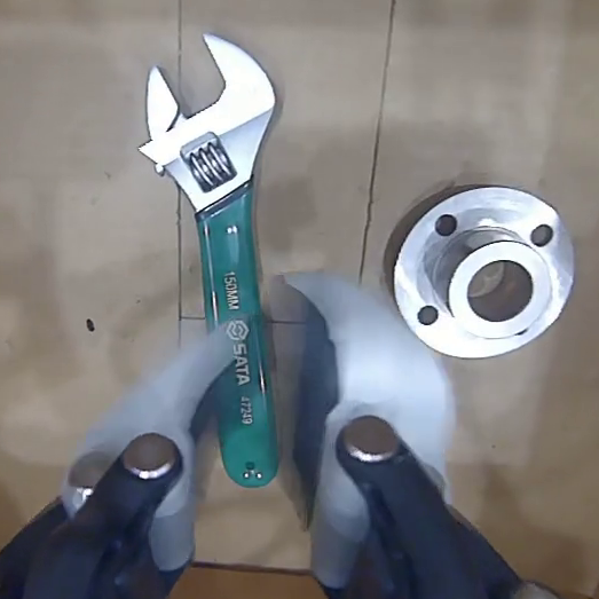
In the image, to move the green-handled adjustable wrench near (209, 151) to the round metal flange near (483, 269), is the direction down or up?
down
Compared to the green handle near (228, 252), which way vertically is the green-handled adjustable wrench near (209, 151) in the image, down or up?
up
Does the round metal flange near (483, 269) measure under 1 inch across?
No.
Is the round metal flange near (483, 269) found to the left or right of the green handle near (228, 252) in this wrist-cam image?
right
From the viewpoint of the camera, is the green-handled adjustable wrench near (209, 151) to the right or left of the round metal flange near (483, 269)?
left
